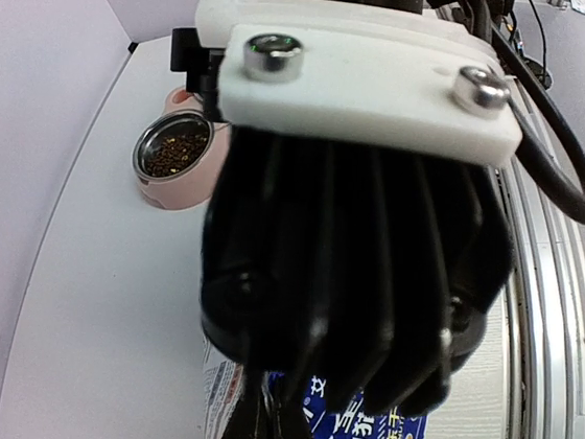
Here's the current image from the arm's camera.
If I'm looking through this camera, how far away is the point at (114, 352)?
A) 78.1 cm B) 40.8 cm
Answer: B) 40.8 cm
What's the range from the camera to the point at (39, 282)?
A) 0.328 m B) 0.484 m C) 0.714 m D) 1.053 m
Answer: B) 0.484 m
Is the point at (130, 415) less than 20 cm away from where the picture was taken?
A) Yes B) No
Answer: B) No
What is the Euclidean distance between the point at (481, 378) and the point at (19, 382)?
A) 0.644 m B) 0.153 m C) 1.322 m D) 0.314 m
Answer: A) 0.644 m
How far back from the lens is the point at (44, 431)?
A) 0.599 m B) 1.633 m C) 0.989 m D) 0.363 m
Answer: D) 0.363 m
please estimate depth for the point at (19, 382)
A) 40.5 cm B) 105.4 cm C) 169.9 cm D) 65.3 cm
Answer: A) 40.5 cm
